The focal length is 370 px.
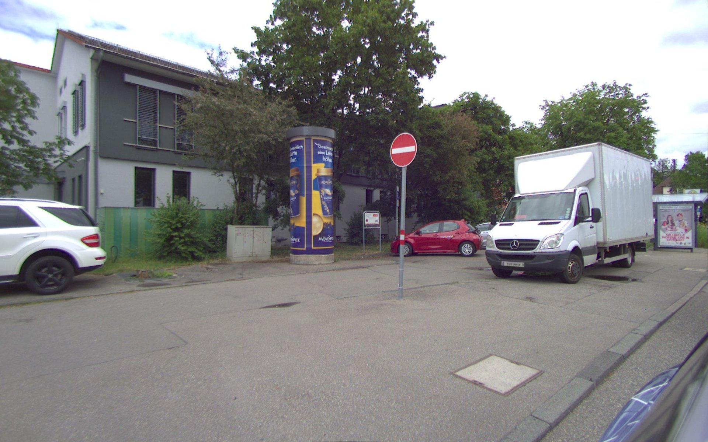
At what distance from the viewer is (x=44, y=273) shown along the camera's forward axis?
6.99m

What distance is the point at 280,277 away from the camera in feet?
29.8

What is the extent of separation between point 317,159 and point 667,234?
1770 centimetres

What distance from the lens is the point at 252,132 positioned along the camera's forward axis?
36.0 ft

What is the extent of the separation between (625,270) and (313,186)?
930 centimetres

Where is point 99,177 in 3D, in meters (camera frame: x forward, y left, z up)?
(14.20, 9.69, 1.46)

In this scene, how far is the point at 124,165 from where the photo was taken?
14828 millimetres

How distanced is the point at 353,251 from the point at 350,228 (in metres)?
3.92

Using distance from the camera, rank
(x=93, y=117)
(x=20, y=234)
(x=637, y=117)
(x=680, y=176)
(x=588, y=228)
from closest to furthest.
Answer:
(x=20, y=234) < (x=588, y=228) < (x=93, y=117) < (x=637, y=117) < (x=680, y=176)

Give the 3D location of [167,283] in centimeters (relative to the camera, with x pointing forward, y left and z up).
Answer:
(847, 421, -148)

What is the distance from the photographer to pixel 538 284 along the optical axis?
315 inches

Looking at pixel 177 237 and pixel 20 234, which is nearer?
pixel 20 234

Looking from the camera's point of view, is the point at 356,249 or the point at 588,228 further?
the point at 356,249

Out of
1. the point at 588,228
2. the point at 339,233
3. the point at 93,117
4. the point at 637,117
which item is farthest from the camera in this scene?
the point at 637,117

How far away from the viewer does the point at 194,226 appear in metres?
12.2

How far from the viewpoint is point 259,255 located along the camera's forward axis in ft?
42.1

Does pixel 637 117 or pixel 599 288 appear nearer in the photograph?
pixel 599 288

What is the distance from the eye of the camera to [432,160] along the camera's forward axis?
18.3m

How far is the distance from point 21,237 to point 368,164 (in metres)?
11.6

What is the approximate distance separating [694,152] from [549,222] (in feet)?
284

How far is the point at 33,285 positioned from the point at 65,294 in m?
0.55

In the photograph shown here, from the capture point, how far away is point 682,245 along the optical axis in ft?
57.0

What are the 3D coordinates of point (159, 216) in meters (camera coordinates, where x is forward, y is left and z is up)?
(11.55, 5.98, 0.00)
